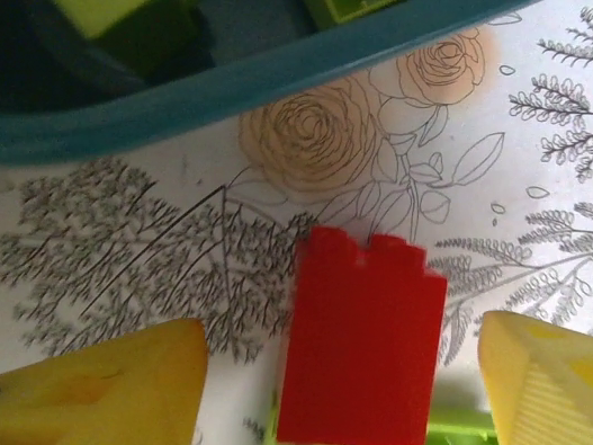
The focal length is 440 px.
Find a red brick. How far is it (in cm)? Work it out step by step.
Location: (359, 339)
Opposite edges: (289, 332), (437, 350)
Size in pixels = √((437 − 289)² + (350 − 332)²) = 149 px
Physical size ≈ 3.2 cm
Depth = focal length × physical size / size in pixels = 440 × 3.2 / 149 = 9.4 cm
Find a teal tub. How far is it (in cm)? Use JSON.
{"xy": [308, 63], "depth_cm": 5.4}
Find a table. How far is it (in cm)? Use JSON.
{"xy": [578, 165], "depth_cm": 13.0}
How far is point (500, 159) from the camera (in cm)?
12.7
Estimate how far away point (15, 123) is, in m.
0.050
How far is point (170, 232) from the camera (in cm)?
11.6
